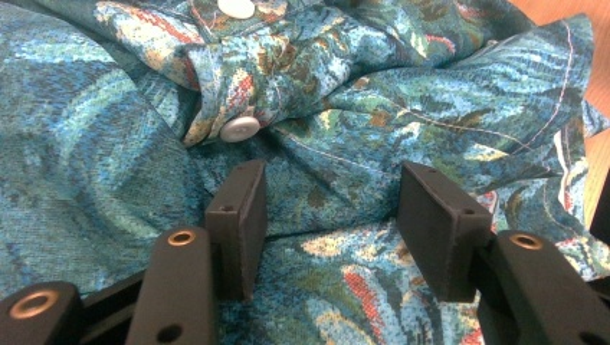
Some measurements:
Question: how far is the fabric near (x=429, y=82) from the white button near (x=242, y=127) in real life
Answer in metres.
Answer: It's about 0.074m.

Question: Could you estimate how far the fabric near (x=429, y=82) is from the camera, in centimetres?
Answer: 11.8cm, roughly.

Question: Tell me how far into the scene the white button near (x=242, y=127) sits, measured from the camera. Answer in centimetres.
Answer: It's about 9.0cm away.

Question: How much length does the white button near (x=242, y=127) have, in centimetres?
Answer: I'd put the white button near (x=242, y=127) at 1.1cm.

